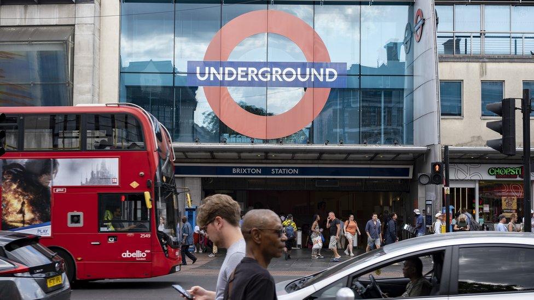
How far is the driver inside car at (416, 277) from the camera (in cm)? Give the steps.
Opposite edges: (416, 257), (416, 296)
Physical size ≈ 34.0 cm
Size in the image = 296 - 257 = 39 px
Focal length ≈ 630 px
Distance = focal length * physical size / size in the image = 630 * 34.0 / 39 = 549.2 cm
